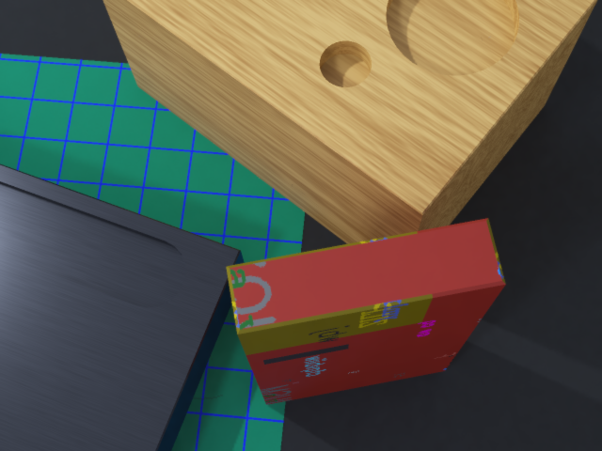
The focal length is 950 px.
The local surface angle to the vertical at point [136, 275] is 90°.
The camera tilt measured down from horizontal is 71°.
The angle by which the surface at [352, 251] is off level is 1°.
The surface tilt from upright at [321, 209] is 0°.
